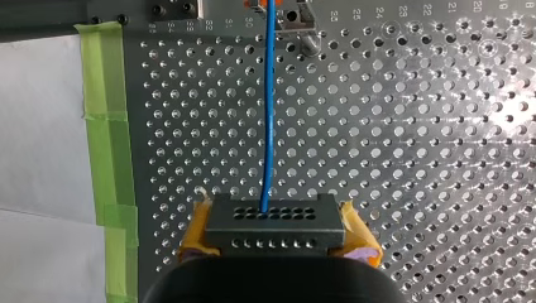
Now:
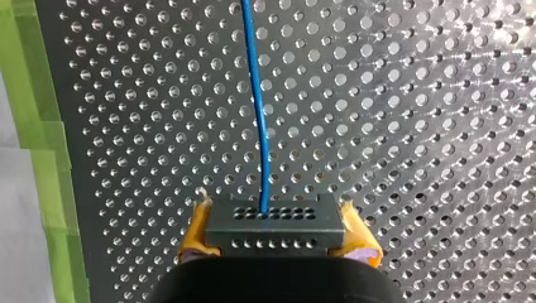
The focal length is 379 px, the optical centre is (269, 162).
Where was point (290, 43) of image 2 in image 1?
[334, 162]
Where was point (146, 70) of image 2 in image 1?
[213, 171]
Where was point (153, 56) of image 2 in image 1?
[220, 162]
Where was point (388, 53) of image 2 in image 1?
[416, 178]
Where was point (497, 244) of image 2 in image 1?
out of view
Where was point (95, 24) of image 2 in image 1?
[175, 133]
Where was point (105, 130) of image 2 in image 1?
[172, 216]
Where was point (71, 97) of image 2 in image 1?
[147, 188]
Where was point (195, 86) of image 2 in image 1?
[252, 188]
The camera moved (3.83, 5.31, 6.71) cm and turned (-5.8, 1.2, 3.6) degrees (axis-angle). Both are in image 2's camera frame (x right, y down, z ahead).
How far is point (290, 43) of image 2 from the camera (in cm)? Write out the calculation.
Same point in image 1: (334, 162)
Lens distortion: small
With the camera's turn undone = (334, 162) rotated by (5.8, -1.2, -3.6) degrees = (325, 120)
Parallax in y = 120 − 43 = 77 px
Pixels from centre = 120 − 162 = -42 px
Depth = (focal length × move down − pixels from centre × move ahead) ÷ parallax = (379 × 5.31 − (-42) × 6.71) ÷ 77 = (2012.49 − (-281.82)) ÷ 77 = 2294.31 ÷ 77 = 29.8 cm
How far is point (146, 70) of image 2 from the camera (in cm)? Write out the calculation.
Same point in image 1: (213, 171)
Lens distortion: small
With the camera's turn undone = (213, 171) rotated by (5.8, -1.2, -3.6) degrees = (204, 136)
Parallax in y = 136 − 70 = 66 px
Pixels from centre = 136 − 162 = -26 px
Depth = (focal length × move down − pixels from centre × move ahead) ÷ parallax = (379 × 5.31 − (-26) × 6.71) ÷ 66 = (2012.49 − (-174.46)) ÷ 66 = 2186.95 ÷ 66 = 33.1 cm
